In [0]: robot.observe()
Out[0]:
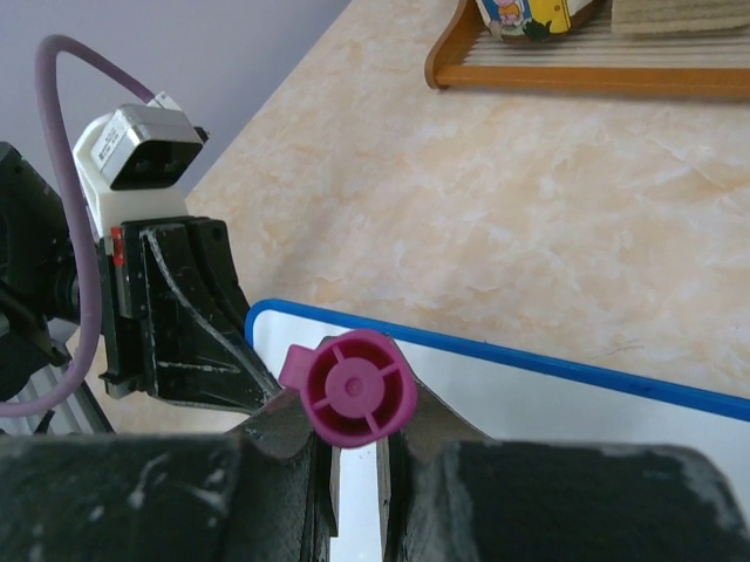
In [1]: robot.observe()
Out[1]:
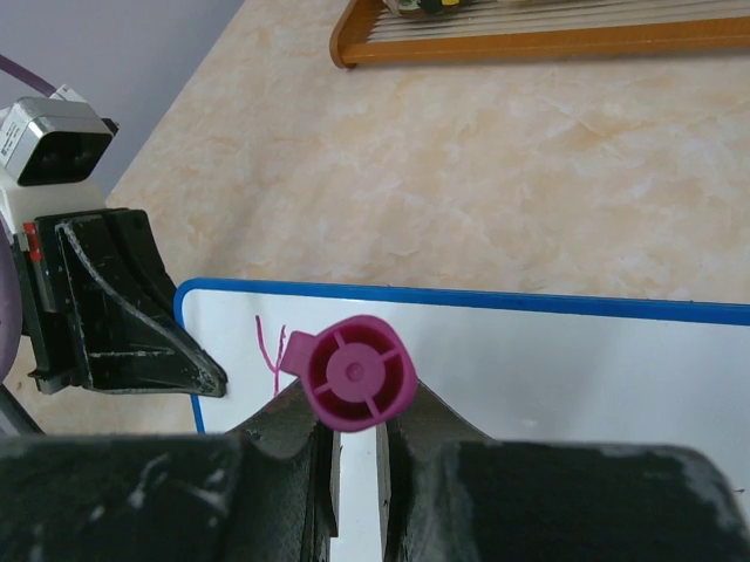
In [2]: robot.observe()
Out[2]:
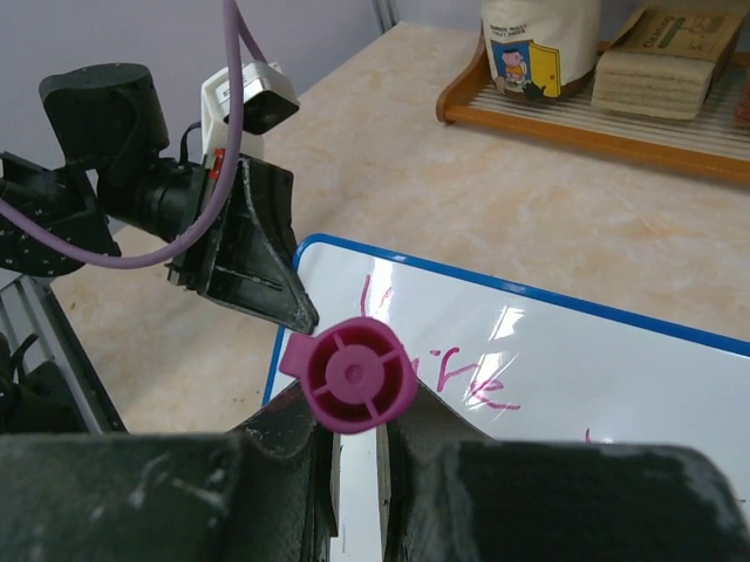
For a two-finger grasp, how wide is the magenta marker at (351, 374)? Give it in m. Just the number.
0.018

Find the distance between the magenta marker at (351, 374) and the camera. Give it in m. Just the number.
0.075

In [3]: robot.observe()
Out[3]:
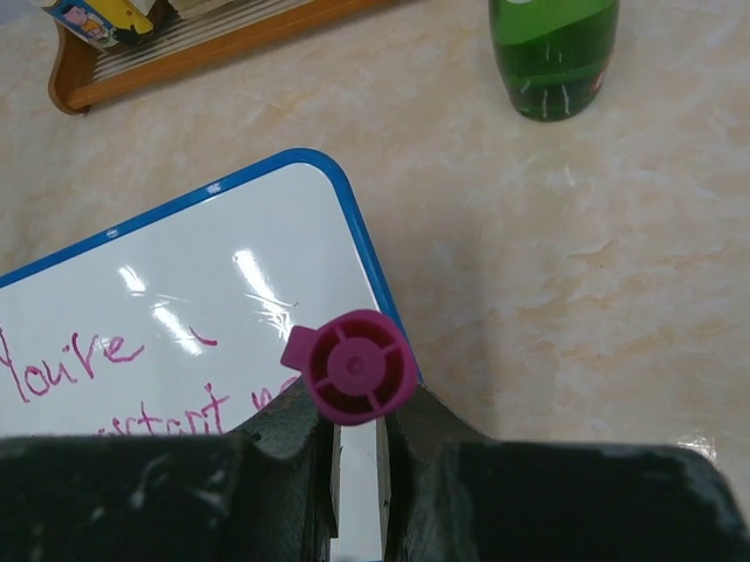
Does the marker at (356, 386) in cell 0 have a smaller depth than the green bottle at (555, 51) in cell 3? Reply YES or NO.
YES.

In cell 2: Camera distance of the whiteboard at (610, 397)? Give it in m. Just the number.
0.213

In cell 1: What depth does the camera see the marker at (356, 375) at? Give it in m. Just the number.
0.075

